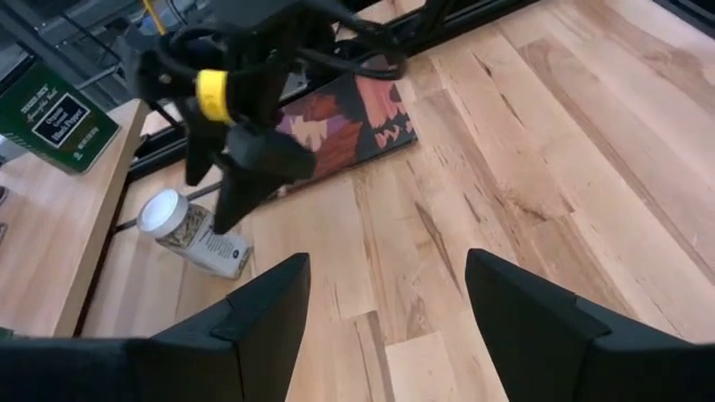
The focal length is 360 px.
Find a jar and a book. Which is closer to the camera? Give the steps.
Jar: pixel (197, 230), depth ≈ 32.6 cm
Book: pixel (334, 123), depth ≈ 44.2 cm
Depths: 32.6 < 44.2
Closer to the camera: jar
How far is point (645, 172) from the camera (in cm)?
28.4
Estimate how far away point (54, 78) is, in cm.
29.1
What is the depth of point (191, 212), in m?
0.32
